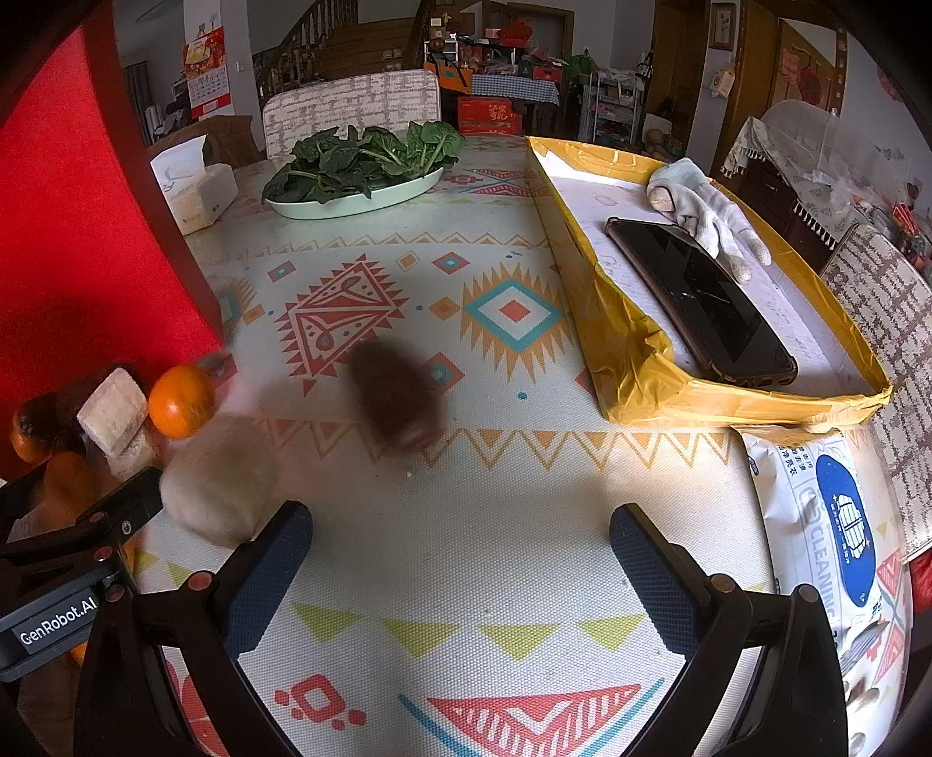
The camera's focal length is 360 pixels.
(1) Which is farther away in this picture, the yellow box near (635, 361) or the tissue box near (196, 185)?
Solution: tissue box
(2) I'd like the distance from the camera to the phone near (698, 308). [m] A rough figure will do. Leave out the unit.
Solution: 0.16
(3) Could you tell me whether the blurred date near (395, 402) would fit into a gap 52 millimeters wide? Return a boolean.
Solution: true
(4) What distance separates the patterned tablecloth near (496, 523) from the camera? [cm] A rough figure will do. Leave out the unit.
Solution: 11
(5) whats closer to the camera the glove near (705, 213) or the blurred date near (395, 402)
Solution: blurred date
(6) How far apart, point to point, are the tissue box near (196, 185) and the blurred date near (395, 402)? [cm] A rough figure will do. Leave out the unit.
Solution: 33
